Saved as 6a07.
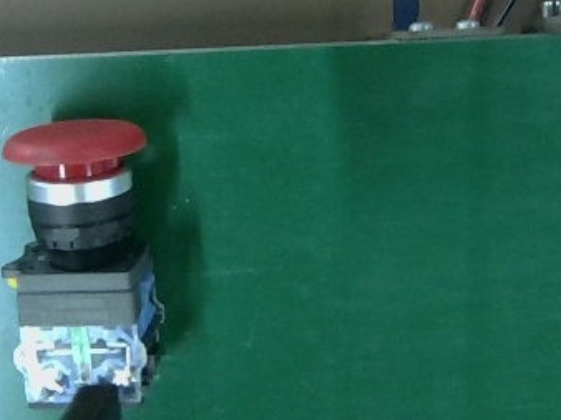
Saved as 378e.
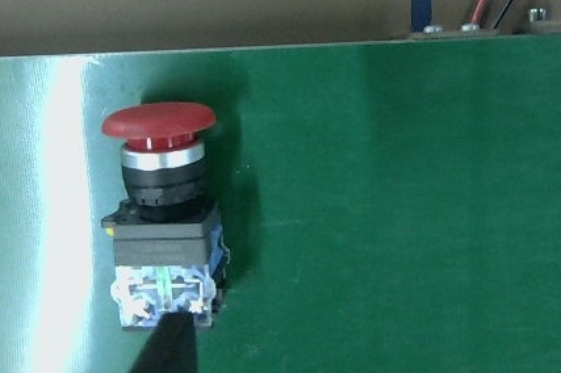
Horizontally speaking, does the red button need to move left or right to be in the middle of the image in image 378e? Right.
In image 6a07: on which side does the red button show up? Left.
